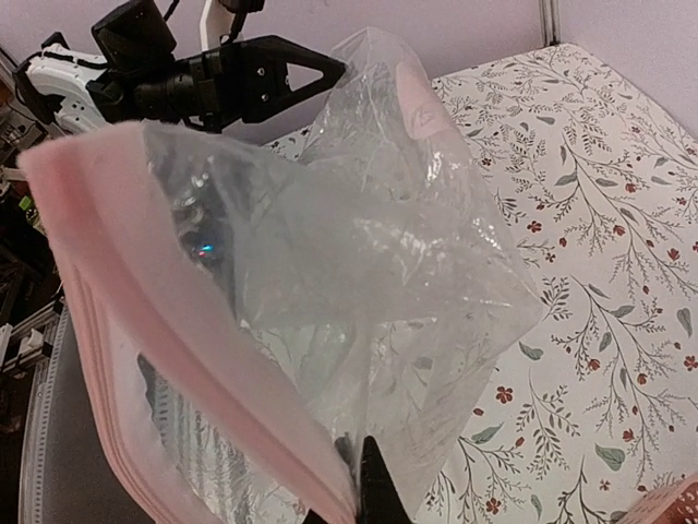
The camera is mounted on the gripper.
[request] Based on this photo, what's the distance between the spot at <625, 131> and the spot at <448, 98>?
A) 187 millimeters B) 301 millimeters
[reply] B) 301 millimeters
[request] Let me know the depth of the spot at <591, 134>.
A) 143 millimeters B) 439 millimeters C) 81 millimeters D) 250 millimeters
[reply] B) 439 millimeters
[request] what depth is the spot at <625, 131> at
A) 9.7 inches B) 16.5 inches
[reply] B) 16.5 inches
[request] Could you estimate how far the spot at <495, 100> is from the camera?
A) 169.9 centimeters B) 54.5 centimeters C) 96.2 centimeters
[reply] B) 54.5 centimeters
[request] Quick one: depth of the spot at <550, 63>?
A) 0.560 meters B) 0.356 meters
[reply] A) 0.560 meters
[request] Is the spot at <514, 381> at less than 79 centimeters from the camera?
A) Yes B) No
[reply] A) Yes
